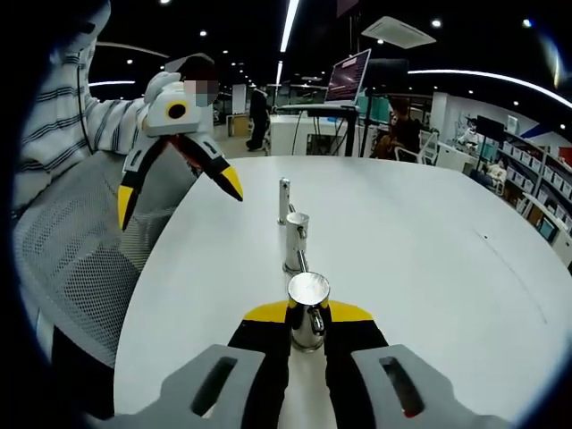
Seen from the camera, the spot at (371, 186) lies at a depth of 40.3 centimeters.
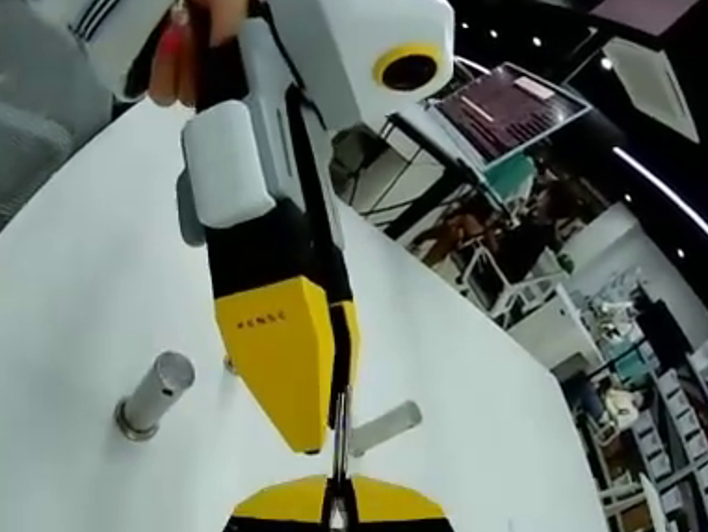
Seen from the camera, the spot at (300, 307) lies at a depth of 10.1 centimeters.
